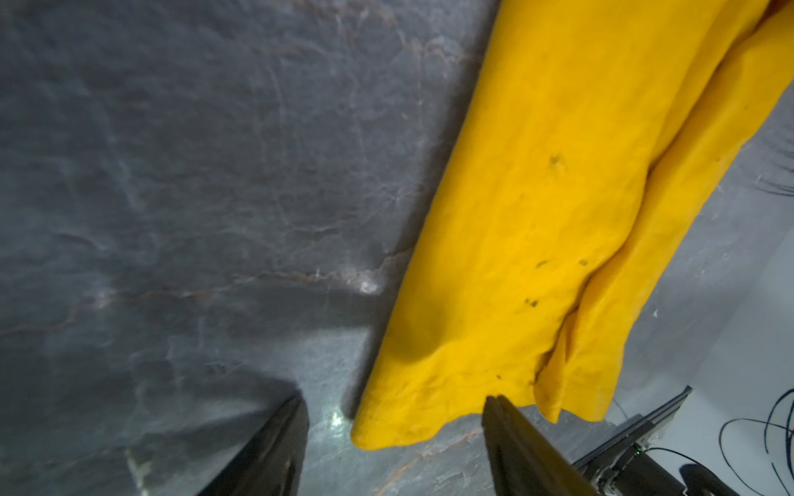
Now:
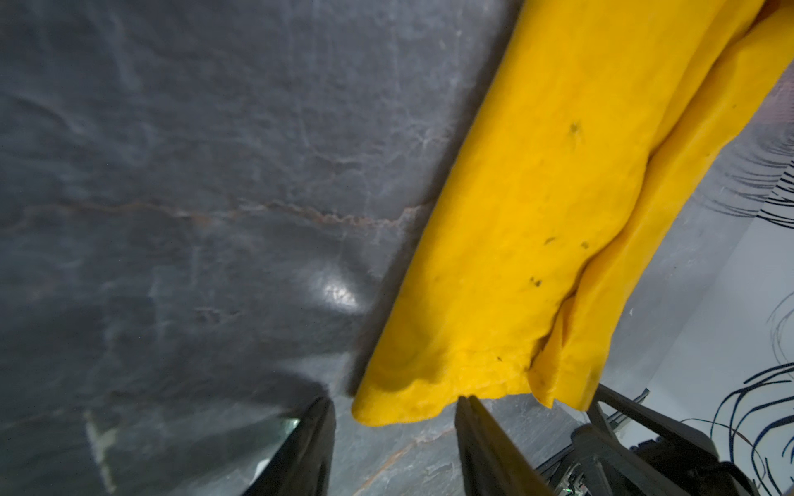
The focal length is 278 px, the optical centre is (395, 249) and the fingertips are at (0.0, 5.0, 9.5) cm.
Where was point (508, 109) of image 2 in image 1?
[475, 160]
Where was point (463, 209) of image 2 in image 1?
[439, 255]
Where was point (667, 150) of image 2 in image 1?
[669, 160]
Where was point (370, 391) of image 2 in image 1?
[366, 418]
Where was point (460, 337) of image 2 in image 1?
[453, 362]
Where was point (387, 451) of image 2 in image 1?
[393, 465]
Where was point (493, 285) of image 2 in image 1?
[480, 313]
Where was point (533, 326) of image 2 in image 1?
[534, 343]
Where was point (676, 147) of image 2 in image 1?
[680, 157]
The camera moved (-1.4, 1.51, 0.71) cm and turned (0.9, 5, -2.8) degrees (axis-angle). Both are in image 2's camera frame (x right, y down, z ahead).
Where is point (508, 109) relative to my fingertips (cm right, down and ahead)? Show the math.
Same point in image 1: (475, 160)
Lens distortion: small
With the camera's turn undone = (475, 160) rotated by (-0.9, -5, 2.8) degrees = (453, 170)
Shift in y = 170 - 109 = 61 px
Pixels from centre = 170 - 249 = -79 px
Depth = (focal length * move down - pixels from centre * move ahead) / shift = (278 * 1.51 - (-79) * 0.71) / 61 = (419.78 - (-56.09)) / 61 = 475.87 / 61 = 7.8 cm
Right of the camera: about 3.2 cm
Down from the camera: about -3.7 cm
From the fingertips = (right, down, depth) - fingertips = (3.2, -3.7, 7.8) - (0.0, 5.0, 9.5) = (3.2, -8.7, -1.7) cm
Between the fingers? no
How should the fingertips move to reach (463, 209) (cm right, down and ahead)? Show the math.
Same point in image 1: (439, 255)
Lens distortion: small
With the camera's turn undone = (439, 255) rotated by (-0.9, -5, 2.8) degrees = (414, 261)
Shift in y = 261 - 209 = 52 px
Pixels from centre = 261 - 249 = 12 px
Depth = (focal length * move down - pixels from centre * move ahead) / shift = (278 * 1.51 - 12 * 0.71) / 52 = (419.78 - 8.52) / 52 = 411.26 / 52 = 7.9 cm
Right of the camera = (x - centre x) * depth / focal length = (463 - 395) * 7.9 / 278 = 1.9 cm
Down from the camera = (y - centre y) * depth / focal length = (209 - 249) * 7.9 / 278 = -1.1 cm
From the fingertips = (right, down, depth) - fingertips = (1.9, -1.1, 7.9) - (0.0, 5.0, 9.5) = (1.9, -6.1, -1.6) cm
Between the fingers? no
